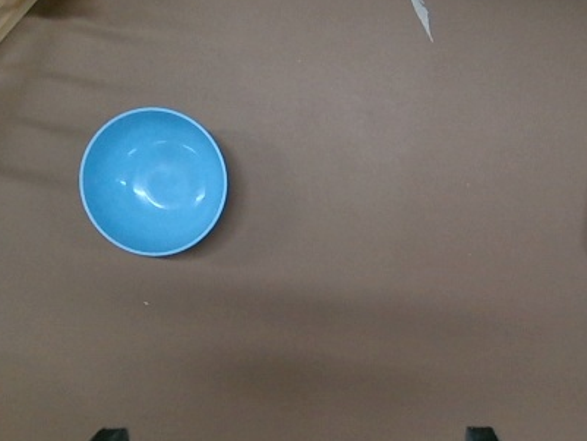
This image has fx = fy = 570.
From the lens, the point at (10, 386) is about 598 millimetres away.
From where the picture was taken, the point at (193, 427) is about 587 millimetres away.
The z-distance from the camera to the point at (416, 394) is 569 millimetres.
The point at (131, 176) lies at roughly 559 millimetres from the camera.
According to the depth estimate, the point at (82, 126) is 579 millimetres from the camera.
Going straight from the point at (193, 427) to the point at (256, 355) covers 99 millimetres.
